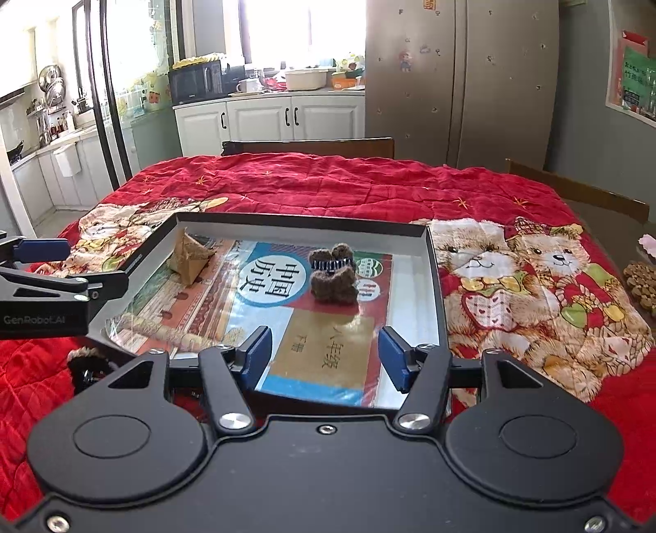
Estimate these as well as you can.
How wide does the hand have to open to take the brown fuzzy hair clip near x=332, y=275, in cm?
3.8 centimeters
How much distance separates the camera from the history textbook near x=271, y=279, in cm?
30.8 centimeters
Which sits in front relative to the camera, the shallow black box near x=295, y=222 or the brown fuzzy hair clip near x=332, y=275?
the brown fuzzy hair clip
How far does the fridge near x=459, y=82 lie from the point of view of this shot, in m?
1.076 meters
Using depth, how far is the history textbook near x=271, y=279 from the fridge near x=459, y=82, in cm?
126.9 centimeters
